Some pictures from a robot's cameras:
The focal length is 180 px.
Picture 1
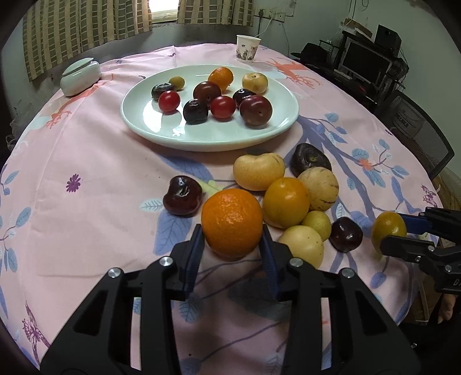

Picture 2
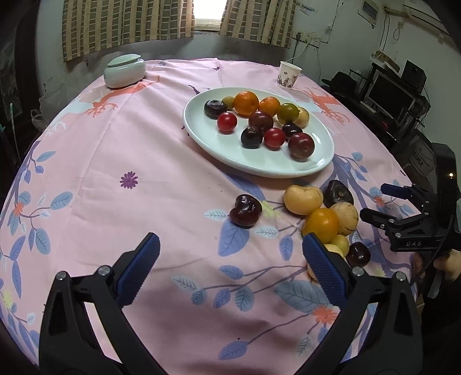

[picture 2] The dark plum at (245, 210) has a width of 0.027 m.
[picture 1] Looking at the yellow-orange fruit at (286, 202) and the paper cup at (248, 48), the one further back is the paper cup.
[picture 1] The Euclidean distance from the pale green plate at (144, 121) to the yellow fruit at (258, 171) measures 0.167 m.
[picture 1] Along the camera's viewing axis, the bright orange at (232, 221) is 0.100 m out.
